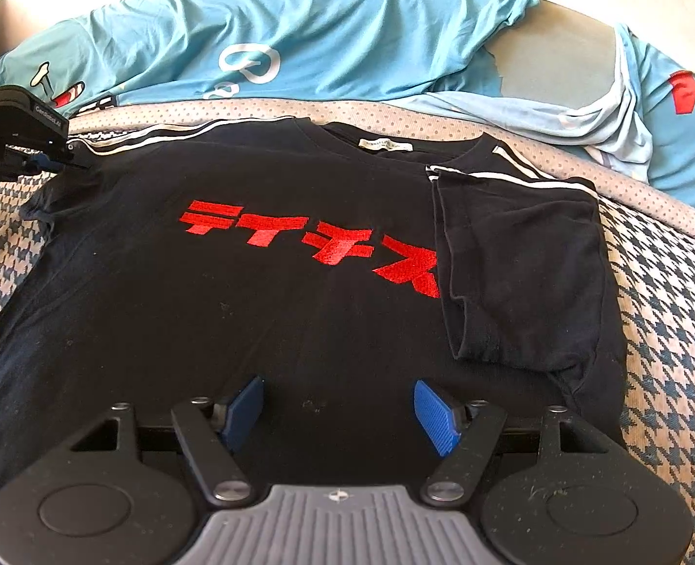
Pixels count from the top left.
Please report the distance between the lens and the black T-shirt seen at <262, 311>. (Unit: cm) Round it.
18 centimetres

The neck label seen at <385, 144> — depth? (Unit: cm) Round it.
27 centimetres

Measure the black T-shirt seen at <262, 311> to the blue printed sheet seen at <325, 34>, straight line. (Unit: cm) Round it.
28 centimetres

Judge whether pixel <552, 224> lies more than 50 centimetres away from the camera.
no

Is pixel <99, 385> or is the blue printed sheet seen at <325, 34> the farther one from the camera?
the blue printed sheet seen at <325, 34>

